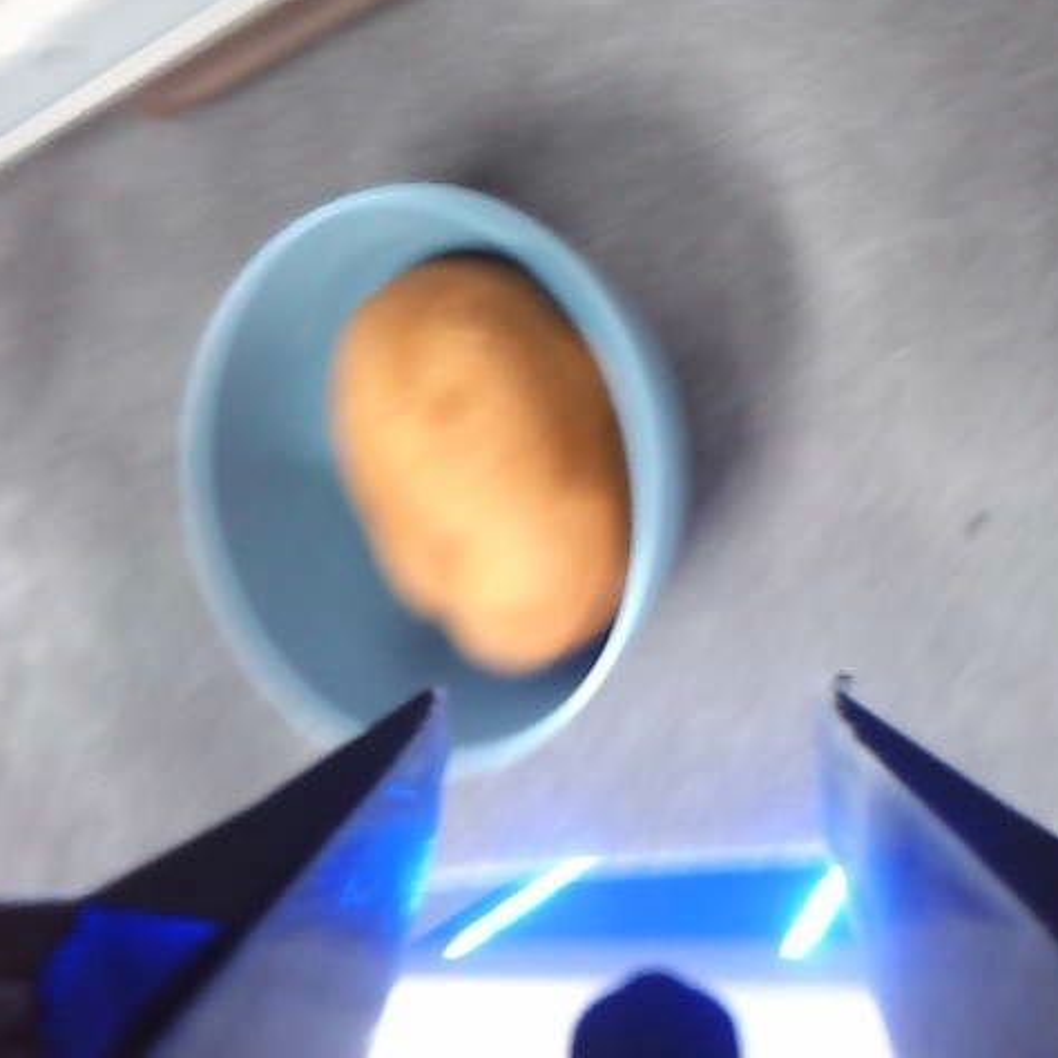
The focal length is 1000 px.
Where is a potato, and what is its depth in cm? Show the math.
Pixel: (474, 416)
Endpoints: (408, 273), (564, 655)
Size in the image = √((564 − 408)² + (655 − 273)²) = 413 px
Physical size ≈ 9.0 cm
Distance = focal length × physical size ÷ size in the image = 1000 × 9.0 ÷ 413 = 21.8 cm
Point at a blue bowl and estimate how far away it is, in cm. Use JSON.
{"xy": [315, 623], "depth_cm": 24.4}
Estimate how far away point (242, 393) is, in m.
0.238
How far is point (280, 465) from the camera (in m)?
0.250
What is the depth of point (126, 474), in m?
0.332
